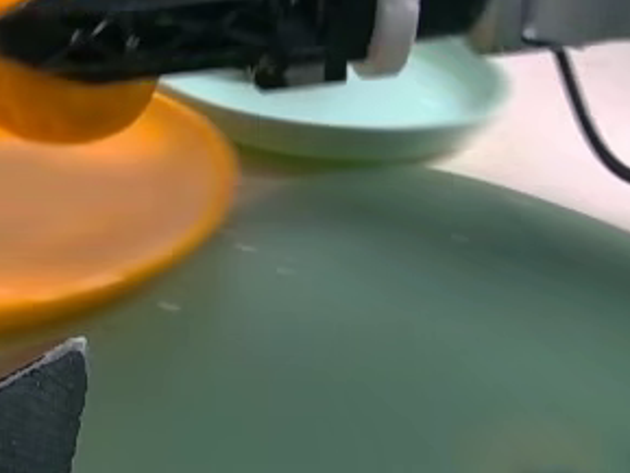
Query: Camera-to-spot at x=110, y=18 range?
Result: I'd estimate 22.3 cm.
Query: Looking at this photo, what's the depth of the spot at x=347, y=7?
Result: Roughly 24.8 cm from the viewpoint.
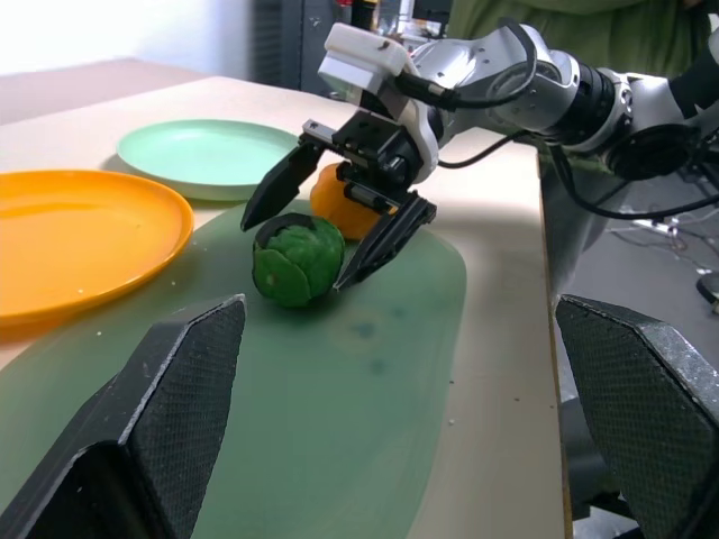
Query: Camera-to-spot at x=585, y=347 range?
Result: I'd estimate 9.0 cm.
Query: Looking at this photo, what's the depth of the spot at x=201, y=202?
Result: Roughly 38.9 cm from the viewpoint.
